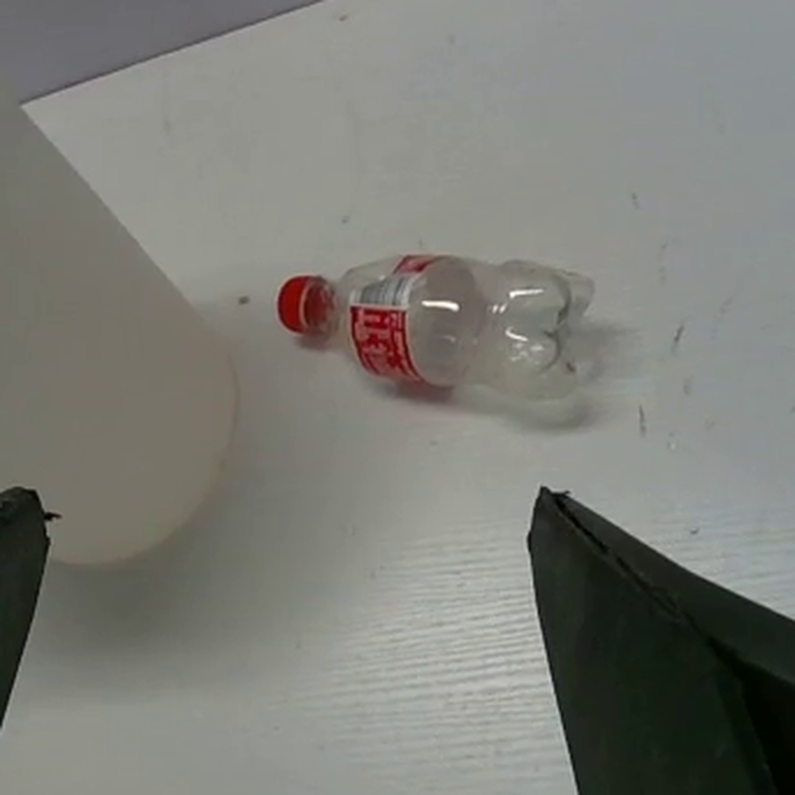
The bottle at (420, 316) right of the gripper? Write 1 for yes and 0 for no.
1
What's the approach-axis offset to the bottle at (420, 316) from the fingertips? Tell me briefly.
About 20.5 centimeters along the axis.
